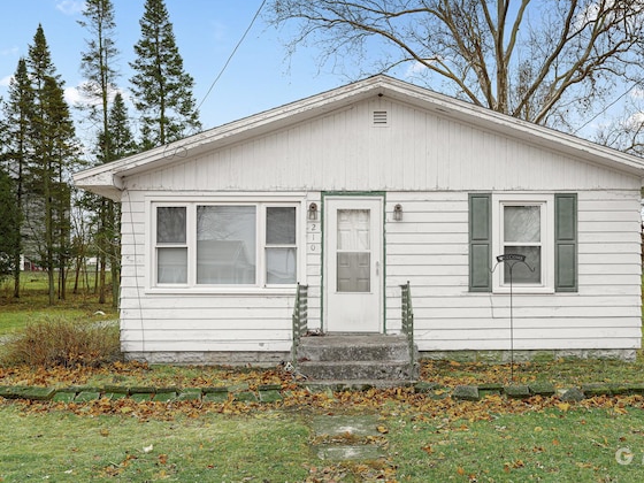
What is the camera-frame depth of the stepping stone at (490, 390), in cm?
703.5
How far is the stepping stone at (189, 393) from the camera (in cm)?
694.9
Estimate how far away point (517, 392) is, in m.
6.852
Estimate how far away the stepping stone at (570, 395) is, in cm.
670.3
